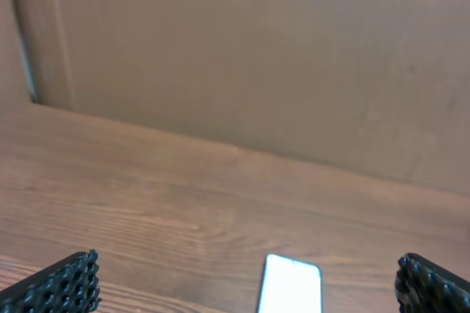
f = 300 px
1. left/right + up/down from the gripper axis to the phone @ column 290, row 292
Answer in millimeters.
Right 65 millimeters; down 228 millimeters.
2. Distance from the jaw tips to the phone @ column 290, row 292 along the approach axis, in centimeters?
Roughly 18.6 centimeters.
